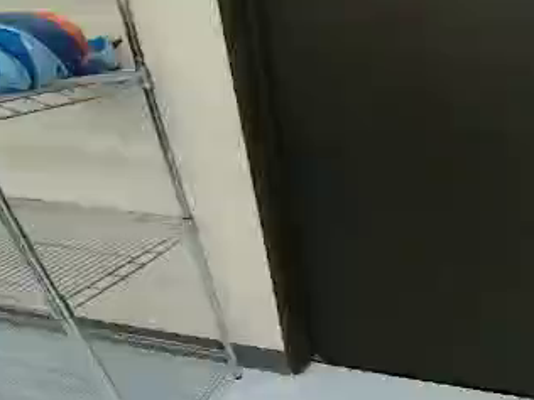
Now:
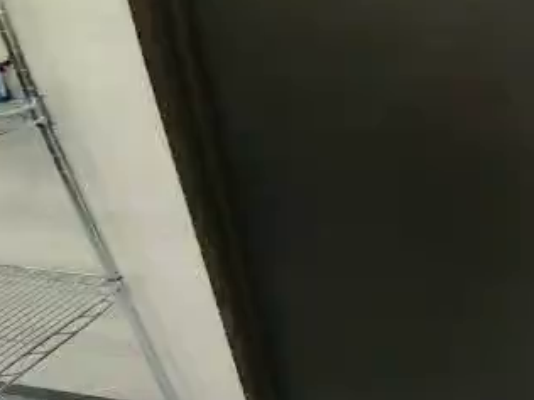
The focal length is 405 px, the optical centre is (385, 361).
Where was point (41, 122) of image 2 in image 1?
[146, 86]
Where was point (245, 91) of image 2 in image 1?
[296, 67]
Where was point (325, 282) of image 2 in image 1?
[350, 229]
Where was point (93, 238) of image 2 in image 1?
[173, 181]
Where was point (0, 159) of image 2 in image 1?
[105, 116]
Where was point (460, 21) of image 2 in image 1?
[462, 12]
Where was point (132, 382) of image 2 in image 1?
[186, 316]
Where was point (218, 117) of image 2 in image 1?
[274, 87]
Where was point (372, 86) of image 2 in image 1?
[394, 63]
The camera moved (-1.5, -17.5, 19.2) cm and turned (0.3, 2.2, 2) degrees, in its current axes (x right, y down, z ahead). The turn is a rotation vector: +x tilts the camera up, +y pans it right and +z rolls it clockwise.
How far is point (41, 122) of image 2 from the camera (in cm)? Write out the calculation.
Match in image 1: (146, 86)
Lens distortion: too large to triangulate
Depth ≈ 60.1 cm
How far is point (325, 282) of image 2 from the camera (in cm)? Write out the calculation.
Match in image 1: (350, 229)
Lens distortion: small
Without the rotation = (350, 229) rotated by (-0.3, -2.2, -2) degrees = (330, 232)
Disparity in y = 232 - 282 = -50 px
Pixels from centre = 232 - 361 = -129 px
Depth = (focal length * move down - pixels from centre * move ahead) / disparity = (405 * (-17.5) - (-129) * 19.2) / (-50) = (-7087.5 - (-2476.8)) / (-50) = -4610.7 / (-50) = 92.2 cm
